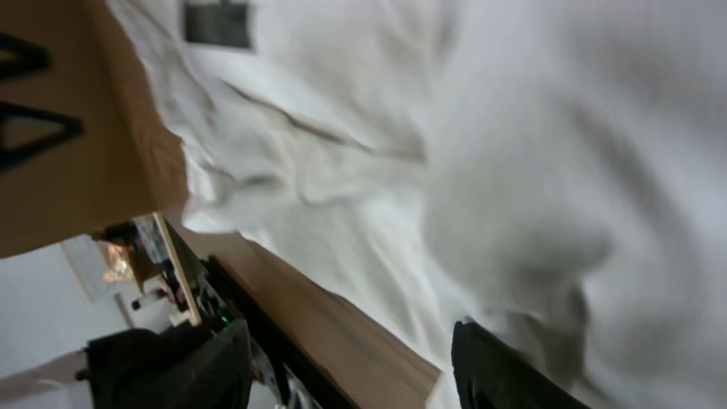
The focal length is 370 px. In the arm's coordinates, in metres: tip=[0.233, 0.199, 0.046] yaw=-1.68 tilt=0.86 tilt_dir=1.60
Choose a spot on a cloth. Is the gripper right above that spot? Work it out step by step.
Cloth: pixel (460, 149)
Going straight down, the gripper lands at: (487, 248)
Gap right in the image ≈ -0.014 m
Gap up in the image ≈ 0.034 m
Image right, in the arm's axes = (cos(yaw), sin(yaw)) = (cos(-1.68), sin(-1.68)) = (-0.109, -0.994)
Image up, in the arm's axes = (-sin(yaw), cos(yaw)) = (0.994, -0.109)
Move = gap right × image right + gap up × image up = -0.014 × (-0.109, -0.994) + 0.034 × (0.994, -0.109) = (0.035, 0.010) m
Target = tip + move = (0.233, 0.199) + (0.035, 0.010) = (0.268, 0.209) m
Length of the move = √(0.035² + 0.010²) = 0.036 m
Lined up (within 0.02 m)? 0.036 ≥ 0.02, so no
